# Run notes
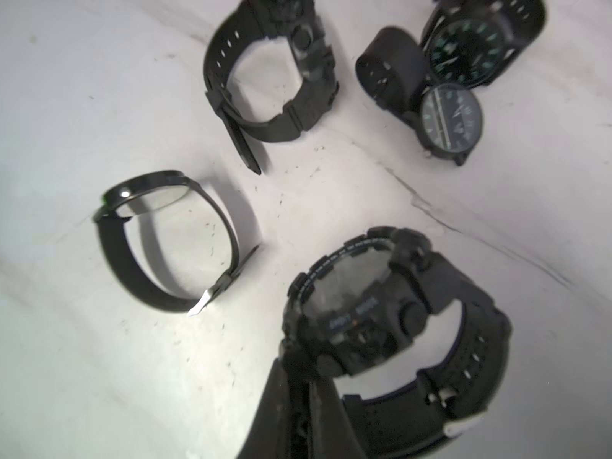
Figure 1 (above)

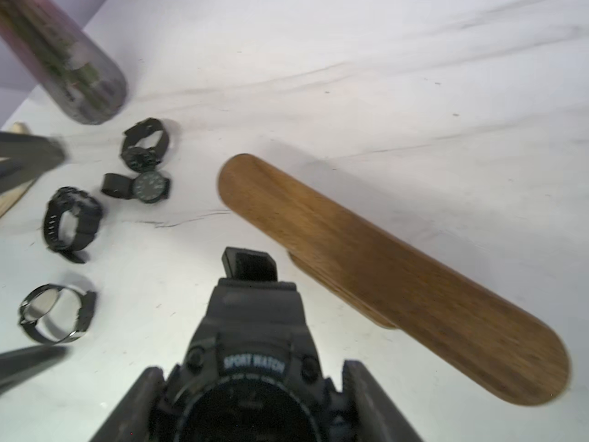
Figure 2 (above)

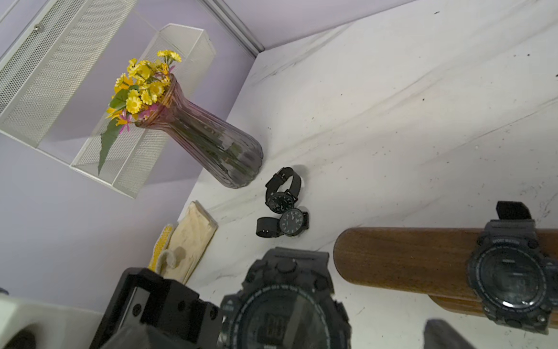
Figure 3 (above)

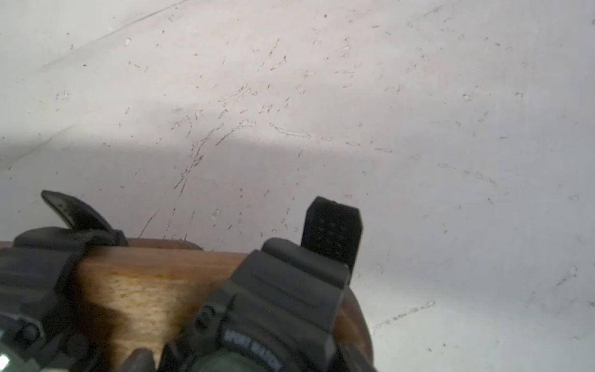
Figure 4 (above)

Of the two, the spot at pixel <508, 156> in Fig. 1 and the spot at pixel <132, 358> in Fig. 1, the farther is the spot at pixel <508, 156> in Fig. 1.
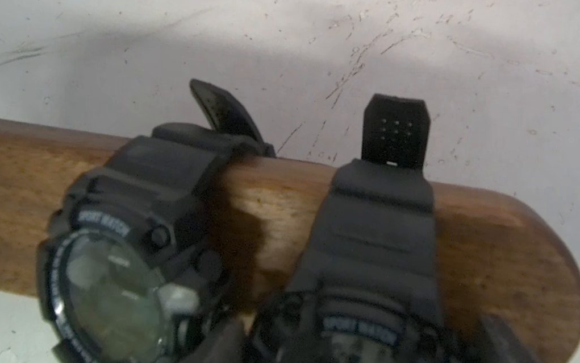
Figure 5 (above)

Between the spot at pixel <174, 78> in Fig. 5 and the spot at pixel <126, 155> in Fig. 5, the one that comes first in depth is the spot at pixel <126, 155> in Fig. 5.
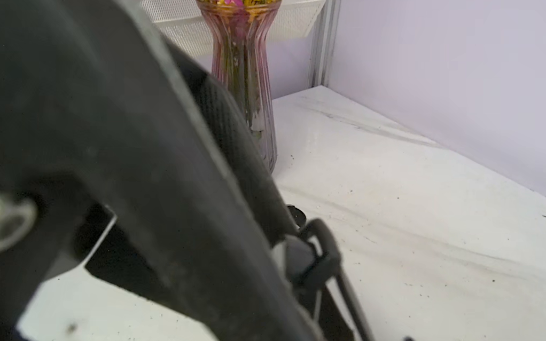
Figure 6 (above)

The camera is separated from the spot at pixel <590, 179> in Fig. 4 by 19.2 centimetres.
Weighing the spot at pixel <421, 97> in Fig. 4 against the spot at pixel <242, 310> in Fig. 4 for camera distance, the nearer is the spot at pixel <242, 310> in Fig. 4.
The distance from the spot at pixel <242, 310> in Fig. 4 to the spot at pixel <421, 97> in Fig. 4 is 15.9 centimetres.
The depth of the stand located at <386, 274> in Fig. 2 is 21.9 centimetres.
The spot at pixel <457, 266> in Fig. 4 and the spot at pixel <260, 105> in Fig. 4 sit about 13.2 centimetres from each other.
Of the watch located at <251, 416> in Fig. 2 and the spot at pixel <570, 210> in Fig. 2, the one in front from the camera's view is the watch located at <251, 416> in Fig. 2.
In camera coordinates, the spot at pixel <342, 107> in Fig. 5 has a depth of 19.0 centimetres.
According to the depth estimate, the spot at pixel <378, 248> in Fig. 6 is 42.2 centimetres from the camera.
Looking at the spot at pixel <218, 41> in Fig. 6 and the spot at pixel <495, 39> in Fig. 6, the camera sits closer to the spot at pixel <218, 41> in Fig. 6.
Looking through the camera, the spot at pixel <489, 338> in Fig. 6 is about 33.4 centimetres away.
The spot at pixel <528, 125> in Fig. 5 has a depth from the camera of 16.4 centimetres.
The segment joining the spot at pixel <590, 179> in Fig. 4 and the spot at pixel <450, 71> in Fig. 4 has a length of 8.2 centimetres.
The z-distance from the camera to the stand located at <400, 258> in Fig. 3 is 27.4 centimetres.
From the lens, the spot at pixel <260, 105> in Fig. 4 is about 19.7 centimetres away.
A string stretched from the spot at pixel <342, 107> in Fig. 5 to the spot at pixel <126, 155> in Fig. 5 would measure 10.7 centimetres.
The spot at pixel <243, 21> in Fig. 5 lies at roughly 20.5 centimetres from the camera.
